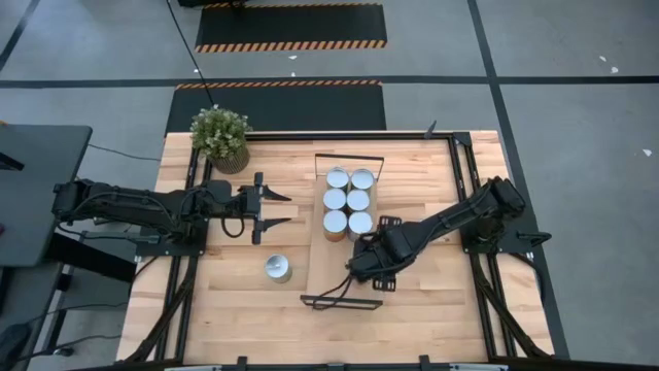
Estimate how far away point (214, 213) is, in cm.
79.7
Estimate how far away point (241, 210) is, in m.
0.786
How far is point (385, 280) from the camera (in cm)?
78.3
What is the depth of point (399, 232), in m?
0.635
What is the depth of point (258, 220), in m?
0.833
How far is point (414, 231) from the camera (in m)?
0.632
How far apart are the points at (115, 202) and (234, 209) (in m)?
0.252
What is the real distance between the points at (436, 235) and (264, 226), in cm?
41.2
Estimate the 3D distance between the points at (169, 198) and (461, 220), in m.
0.646
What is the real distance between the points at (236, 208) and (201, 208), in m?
0.081
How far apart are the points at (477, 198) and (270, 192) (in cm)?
48.3
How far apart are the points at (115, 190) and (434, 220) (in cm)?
68.5
